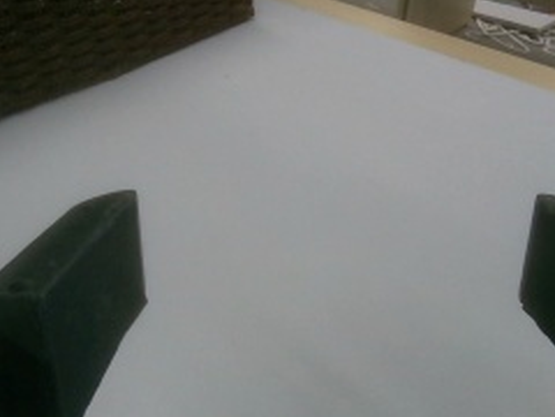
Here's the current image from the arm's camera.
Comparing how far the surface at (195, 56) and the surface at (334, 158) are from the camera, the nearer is the surface at (334, 158).
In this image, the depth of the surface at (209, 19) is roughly 49.0 centimeters.
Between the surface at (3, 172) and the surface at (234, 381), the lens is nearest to the surface at (234, 381).
